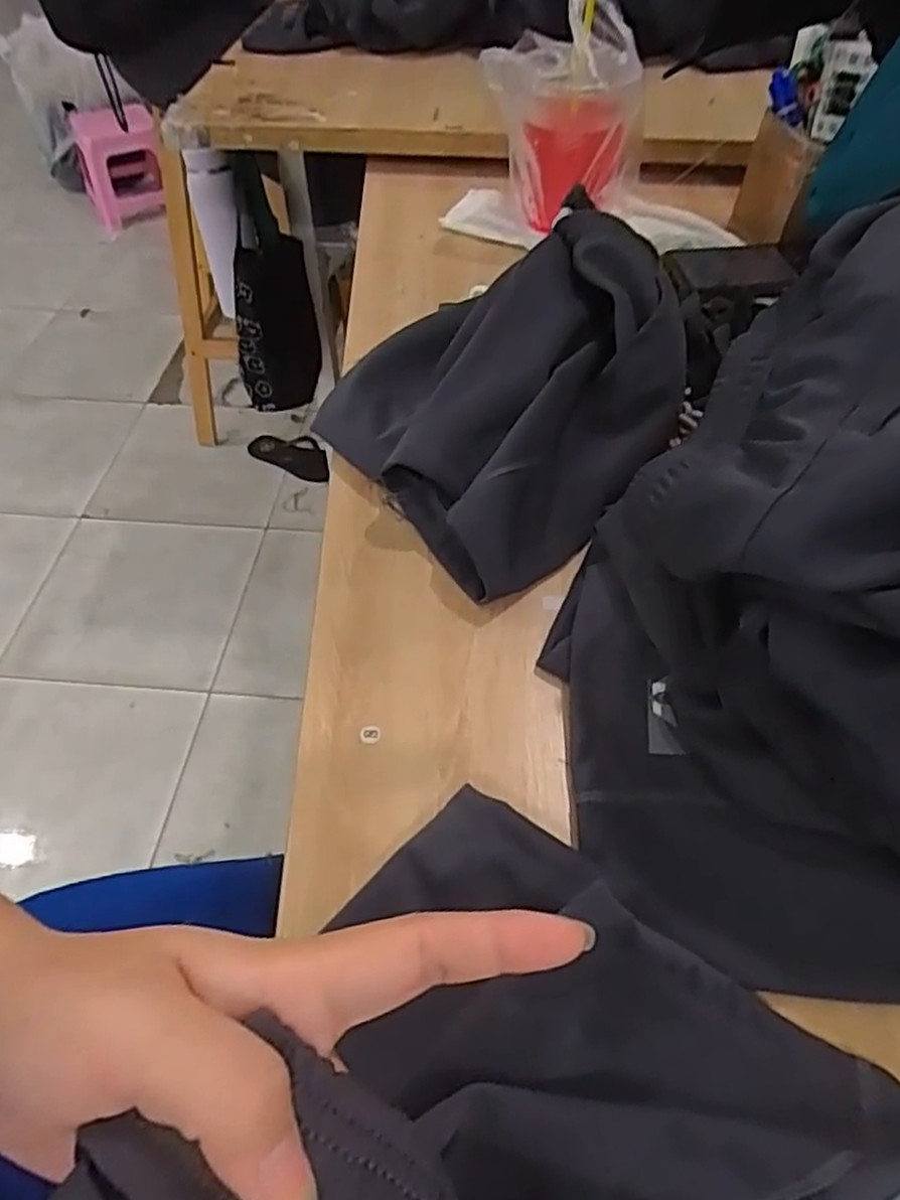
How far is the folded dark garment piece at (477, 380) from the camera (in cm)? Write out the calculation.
Opposite edges: (403, 516), (665, 272)
Physical span ≈ 25.8 cm
Span in pixels = sqrt((665 - 403)^2 + (516 - 272)^2) = 358 px
Focal length ≈ 750 px
Depth = focal length * physical span / span in pixels = 750 * 25.8 / 358 = 54.1 cm
